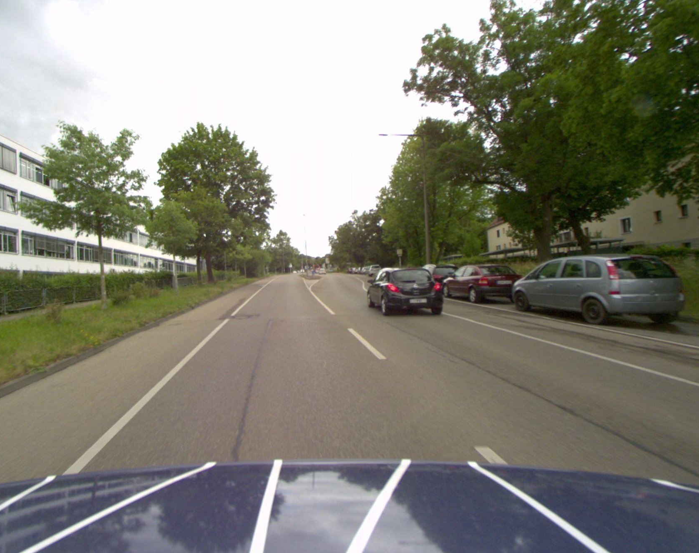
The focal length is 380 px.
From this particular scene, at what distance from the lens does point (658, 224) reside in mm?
35692

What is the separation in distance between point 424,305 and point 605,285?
382cm

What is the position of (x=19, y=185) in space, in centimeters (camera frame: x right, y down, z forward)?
(-3031, -833, 2956)

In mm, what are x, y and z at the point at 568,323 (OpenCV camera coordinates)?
(5340, 1176, 10871)

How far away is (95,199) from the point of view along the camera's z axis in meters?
10.5

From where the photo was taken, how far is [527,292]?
478 inches

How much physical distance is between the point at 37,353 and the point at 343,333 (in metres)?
6.36

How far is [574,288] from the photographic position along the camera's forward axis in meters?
10.4

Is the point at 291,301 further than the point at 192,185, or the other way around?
the point at 192,185

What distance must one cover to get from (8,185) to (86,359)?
34.8 m

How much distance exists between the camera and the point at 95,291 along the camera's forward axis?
64.1 ft

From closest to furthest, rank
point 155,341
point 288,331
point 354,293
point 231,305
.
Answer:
point 155,341 → point 288,331 → point 231,305 → point 354,293

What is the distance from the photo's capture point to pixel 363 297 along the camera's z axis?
19.4 meters

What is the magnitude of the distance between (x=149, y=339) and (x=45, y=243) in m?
35.5

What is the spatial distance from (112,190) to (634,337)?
14.1m

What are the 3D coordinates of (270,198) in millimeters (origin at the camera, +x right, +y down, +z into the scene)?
(-7286, -6983, 32959)

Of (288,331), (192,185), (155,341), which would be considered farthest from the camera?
(192,185)

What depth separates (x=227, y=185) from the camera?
28369 millimetres

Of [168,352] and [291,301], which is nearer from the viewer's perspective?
[168,352]

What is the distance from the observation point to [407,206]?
47.1 metres

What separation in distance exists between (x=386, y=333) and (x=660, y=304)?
5.70m

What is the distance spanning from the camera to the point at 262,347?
7.82m

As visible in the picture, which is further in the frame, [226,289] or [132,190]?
[226,289]
